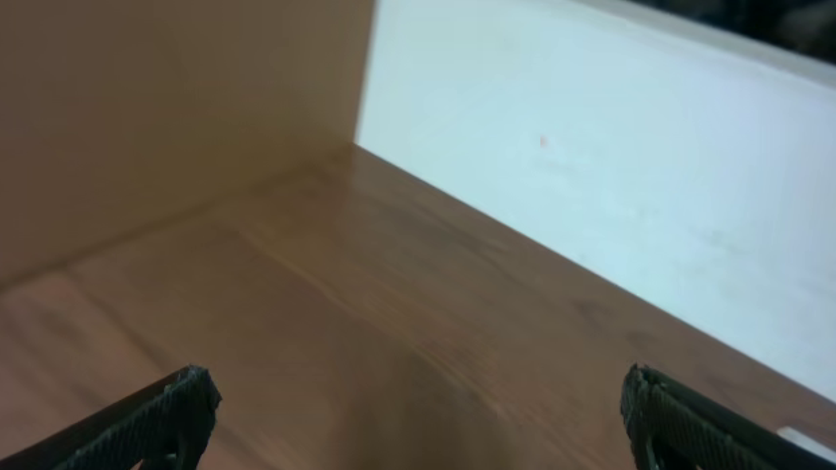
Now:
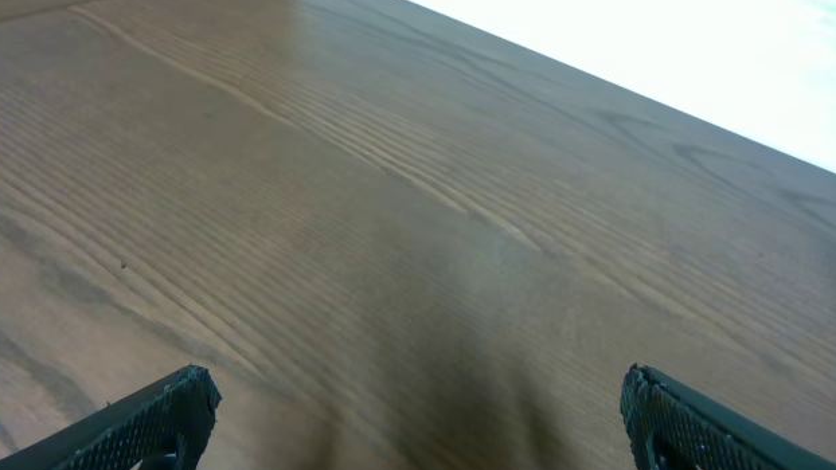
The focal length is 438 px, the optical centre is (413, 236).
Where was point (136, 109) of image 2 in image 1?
[254, 297]
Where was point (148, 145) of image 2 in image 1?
[262, 328]
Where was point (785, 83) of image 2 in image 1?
[709, 292]
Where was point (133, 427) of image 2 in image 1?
on the gripper
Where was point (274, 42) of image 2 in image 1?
[341, 235]
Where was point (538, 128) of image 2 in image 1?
[523, 316]
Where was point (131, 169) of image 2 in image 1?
[253, 348]
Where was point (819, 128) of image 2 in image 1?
[737, 326]
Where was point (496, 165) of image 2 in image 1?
[489, 350]
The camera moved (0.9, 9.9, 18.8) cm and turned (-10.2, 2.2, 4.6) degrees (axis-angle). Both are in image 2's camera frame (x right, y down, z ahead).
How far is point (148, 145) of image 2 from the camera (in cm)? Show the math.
In image 1: (262, 328)
Lens distortion: small
Without the rotation = (262, 328) rotated by (10.2, -2.2, -4.6) degrees = (251, 262)
Shift in y = 262 − 145 = 117 px
Pixels from centre = 262 − 236 = 26 px
Depth = (focal length × move down − pixels from centre × move ahead) / shift = (438 × 9.9 − 26 × 18.8) / 117 = (4336.2 − 488.8) / 117 = 3847.4 / 117 = 32.9 cm
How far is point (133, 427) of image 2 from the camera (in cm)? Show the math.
In image 1: it moves with the camera, so can't triangulate
Depth ≈ 7.0 cm
